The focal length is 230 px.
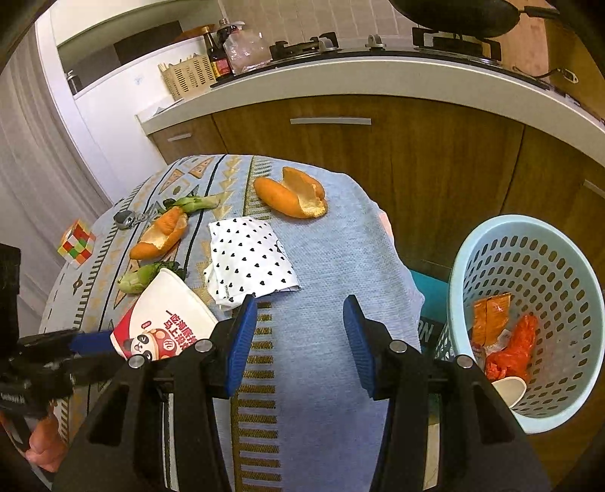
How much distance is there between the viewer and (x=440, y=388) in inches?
2.48

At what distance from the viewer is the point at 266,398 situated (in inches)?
4.88

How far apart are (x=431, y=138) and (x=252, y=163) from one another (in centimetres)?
25.8

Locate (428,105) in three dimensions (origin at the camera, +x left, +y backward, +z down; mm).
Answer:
(-167, -230, -185)

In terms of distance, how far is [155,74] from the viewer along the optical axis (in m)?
0.538

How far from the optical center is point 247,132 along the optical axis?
0.440 m

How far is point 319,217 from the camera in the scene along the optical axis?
0.213 metres

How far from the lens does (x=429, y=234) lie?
400 mm

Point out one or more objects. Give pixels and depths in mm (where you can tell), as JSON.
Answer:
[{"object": "white spotted wrapper", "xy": [251, 260], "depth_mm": 163}, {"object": "light blue basket", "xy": [529, 321]}]

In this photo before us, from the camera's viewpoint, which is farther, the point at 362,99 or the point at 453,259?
the point at 453,259

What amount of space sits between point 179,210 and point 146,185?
24.1cm

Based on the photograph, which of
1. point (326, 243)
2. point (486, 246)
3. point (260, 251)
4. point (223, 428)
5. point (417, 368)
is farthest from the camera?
point (486, 246)

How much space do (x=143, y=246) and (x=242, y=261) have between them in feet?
0.457

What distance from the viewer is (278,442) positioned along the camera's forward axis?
103mm

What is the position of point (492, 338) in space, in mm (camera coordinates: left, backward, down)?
(-327, -276, 158)

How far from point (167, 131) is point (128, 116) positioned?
0.664 feet

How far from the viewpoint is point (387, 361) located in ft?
0.240

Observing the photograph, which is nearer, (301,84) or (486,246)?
(486,246)
